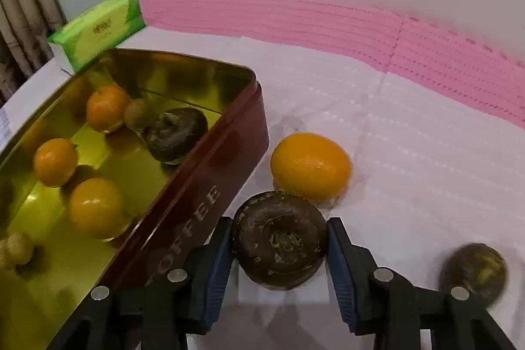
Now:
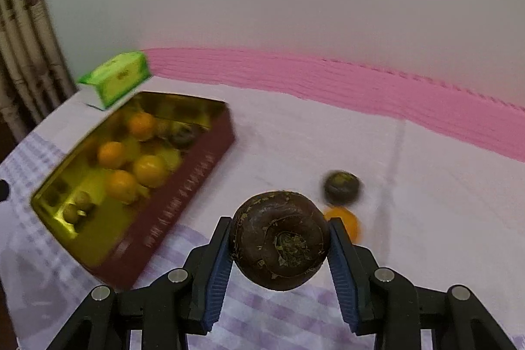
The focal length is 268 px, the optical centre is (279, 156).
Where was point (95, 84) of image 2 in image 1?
[61, 42]
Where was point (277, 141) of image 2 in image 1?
[352, 153]
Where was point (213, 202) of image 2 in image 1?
hidden
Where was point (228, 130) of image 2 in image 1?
[257, 129]
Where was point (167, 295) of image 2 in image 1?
on the gripper
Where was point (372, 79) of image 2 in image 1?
[468, 55]
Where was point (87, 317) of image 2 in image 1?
on the gripper
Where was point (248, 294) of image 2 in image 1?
out of view
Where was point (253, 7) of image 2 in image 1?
out of view
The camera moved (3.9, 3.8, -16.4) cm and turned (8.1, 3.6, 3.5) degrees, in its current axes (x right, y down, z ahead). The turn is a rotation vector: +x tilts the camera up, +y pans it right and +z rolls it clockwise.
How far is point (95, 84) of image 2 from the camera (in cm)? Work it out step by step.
Same point in image 1: (61, 42)
Lens distortion: too large to triangulate
Estimated depth ≈ 40.3 cm
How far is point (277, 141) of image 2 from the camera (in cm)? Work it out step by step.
Same point in image 1: (352, 153)
Lens distortion: small
With the camera's turn undone = (352, 153) rotated by (-8.1, -3.6, -3.5) degrees = (335, 187)
Disparity in x = 335 - 277 = 58 px
Pixels from centre = 335 - 279 = 56 px
Depth = (focal length × move right - pixels from centre × move ahead) / disparity = (268 × 3.9 - 56 × (-16.4)) / 58 = (1045.2 - (-918.4)) / 58 = 1963.6 / 58 = 33.9 cm
